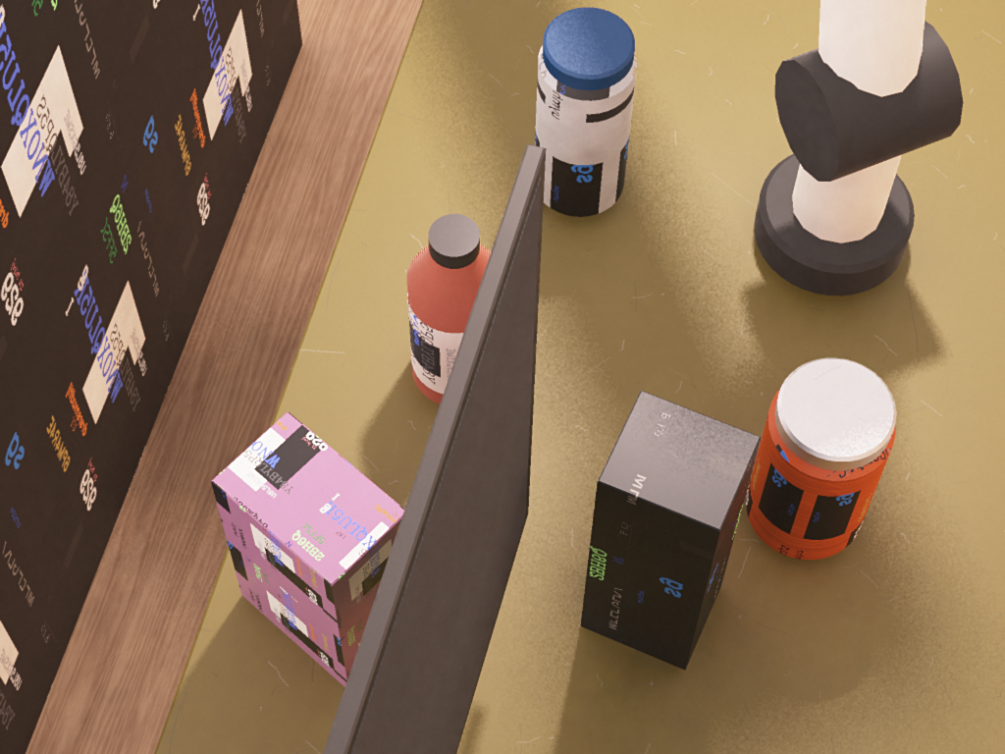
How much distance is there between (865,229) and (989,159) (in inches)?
5.69

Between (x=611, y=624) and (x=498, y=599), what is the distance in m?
0.133

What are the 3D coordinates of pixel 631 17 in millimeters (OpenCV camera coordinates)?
(94, -261, 1395)

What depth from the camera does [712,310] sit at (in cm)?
127.1

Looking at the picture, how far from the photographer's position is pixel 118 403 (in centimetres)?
204.6

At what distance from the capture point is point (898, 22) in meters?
1.098

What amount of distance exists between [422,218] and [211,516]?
2.991 ft

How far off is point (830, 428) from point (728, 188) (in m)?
0.293

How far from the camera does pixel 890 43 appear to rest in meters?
1.107

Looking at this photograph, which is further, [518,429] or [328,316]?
[328,316]

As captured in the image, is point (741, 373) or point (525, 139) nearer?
point (741, 373)

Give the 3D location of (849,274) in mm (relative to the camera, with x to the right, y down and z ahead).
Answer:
(226, -67, 1250)

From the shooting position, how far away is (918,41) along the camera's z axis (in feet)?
3.677

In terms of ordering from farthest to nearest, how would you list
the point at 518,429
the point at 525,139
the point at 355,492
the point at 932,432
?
the point at 525,139 > the point at 932,432 > the point at 355,492 > the point at 518,429

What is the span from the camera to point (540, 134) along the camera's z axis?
125.0 centimetres

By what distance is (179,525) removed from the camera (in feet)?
6.988

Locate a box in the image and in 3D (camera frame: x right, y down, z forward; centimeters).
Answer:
(307,539), at (-10.3, 8.6, 101.6)

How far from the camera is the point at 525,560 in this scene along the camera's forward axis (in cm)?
118.0
